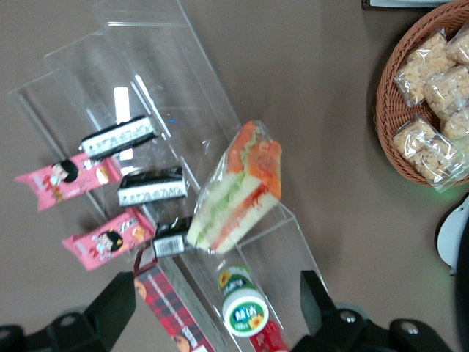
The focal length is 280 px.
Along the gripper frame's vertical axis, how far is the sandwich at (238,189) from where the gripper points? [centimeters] You'd move 3.4 centimeters up.
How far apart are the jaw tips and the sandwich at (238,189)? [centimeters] That's about 8.0 centimeters.
